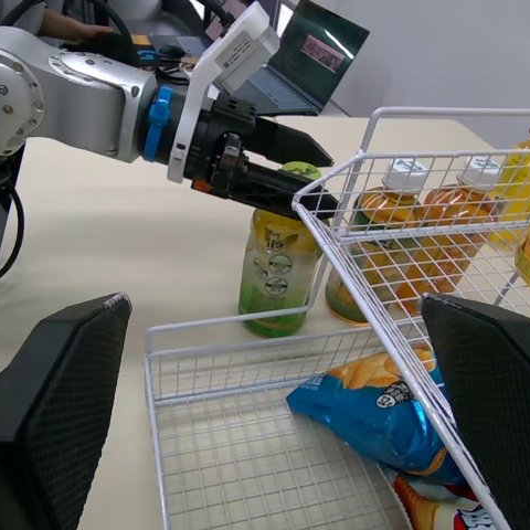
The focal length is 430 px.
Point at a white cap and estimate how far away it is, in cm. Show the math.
Location: (405, 176)
Endpoints: (390, 168), (423, 185)
Size in pixels = √((423 - 390)² + (185 - 168)²) = 37 px
Actual size ≈ 2.7 cm
Distance = focal length × actual size / size in pixels = 430 × 2.7 / 37 = 31.4 cm
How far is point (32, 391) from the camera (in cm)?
6.0
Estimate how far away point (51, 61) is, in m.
0.255
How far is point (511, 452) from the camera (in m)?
0.070
